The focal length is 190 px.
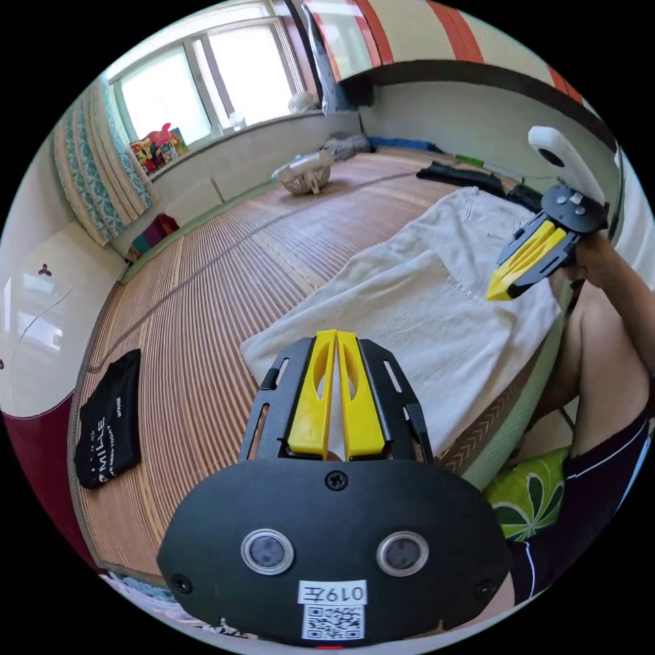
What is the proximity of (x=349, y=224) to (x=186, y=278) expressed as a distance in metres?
0.732

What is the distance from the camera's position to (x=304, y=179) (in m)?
0.945

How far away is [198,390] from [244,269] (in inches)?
15.75

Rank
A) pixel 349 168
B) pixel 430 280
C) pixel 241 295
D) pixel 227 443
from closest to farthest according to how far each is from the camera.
pixel 227 443 → pixel 430 280 → pixel 241 295 → pixel 349 168

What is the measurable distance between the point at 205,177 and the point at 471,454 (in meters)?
2.553

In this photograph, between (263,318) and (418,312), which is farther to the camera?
(263,318)

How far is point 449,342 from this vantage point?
29.9 cm

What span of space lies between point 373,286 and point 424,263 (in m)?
0.166

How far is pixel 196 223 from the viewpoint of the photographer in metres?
1.324

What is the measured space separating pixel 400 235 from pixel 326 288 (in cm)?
28.5

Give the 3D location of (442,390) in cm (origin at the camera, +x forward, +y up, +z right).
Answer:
(25.7, -9.1, 17.0)

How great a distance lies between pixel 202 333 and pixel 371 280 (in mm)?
449

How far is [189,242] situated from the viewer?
1.022 m

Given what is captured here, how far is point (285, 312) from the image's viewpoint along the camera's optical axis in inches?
16.53

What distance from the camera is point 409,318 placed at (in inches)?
13.26

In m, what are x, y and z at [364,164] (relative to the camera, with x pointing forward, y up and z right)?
(1.241, 1.414, 0.280)

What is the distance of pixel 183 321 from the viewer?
51.4cm

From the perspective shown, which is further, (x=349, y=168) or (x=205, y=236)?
(x=349, y=168)

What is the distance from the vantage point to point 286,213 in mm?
793

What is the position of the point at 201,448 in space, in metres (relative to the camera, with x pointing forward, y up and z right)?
(0.275, -0.225, -0.250)

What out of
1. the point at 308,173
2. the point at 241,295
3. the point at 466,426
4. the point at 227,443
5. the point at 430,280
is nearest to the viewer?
the point at 466,426

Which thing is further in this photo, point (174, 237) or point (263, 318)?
point (174, 237)

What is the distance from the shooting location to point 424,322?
1.080 ft
